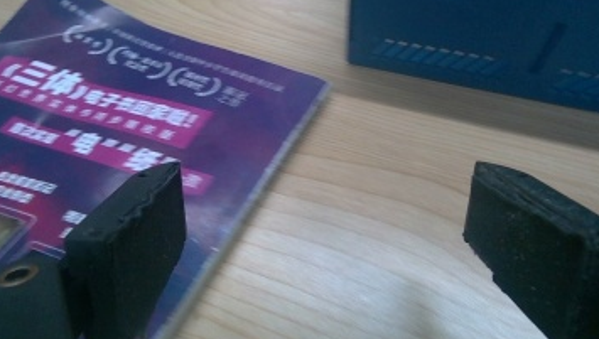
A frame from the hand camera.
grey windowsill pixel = No grey windowsill in view
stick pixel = Not in frame
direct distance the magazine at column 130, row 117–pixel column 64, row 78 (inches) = 2.0
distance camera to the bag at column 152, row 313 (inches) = No bag in view
